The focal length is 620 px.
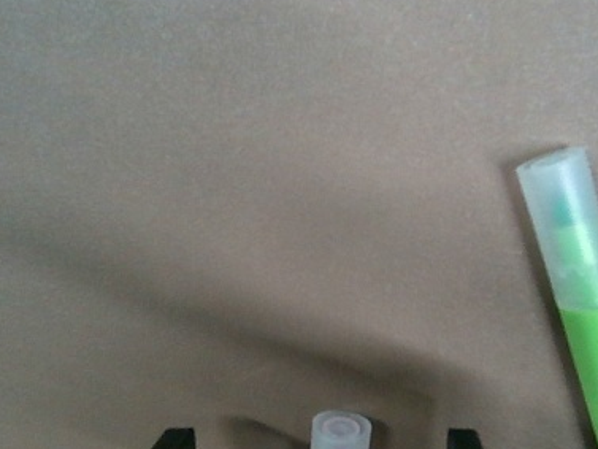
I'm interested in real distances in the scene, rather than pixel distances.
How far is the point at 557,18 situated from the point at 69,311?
142 mm

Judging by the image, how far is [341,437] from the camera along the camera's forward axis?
160mm

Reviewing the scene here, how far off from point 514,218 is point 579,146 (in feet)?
0.073

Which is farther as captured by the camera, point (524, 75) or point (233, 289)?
point (233, 289)

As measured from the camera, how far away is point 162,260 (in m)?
0.162

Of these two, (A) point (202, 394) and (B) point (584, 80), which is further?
(A) point (202, 394)

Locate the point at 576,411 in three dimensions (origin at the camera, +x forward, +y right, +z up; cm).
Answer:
(15.2, 7.3, -4.9)

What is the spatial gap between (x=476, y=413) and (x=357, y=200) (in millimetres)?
65

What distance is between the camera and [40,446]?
18.2 cm

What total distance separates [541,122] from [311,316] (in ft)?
0.242

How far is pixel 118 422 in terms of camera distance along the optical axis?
6.93 inches

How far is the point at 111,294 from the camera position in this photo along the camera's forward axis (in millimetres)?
167

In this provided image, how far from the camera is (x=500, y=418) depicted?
156 mm

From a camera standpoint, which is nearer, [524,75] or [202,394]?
[524,75]

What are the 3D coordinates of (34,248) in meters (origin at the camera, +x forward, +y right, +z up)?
(0.168, -0.069, -0.006)

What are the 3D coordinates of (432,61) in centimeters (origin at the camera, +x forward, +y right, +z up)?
(14.0, 3.1, 3.7)

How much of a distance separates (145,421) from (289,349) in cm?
4.8

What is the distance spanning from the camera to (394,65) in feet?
0.464

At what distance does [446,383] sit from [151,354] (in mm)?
79

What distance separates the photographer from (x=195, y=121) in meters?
0.153

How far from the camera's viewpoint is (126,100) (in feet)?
0.507
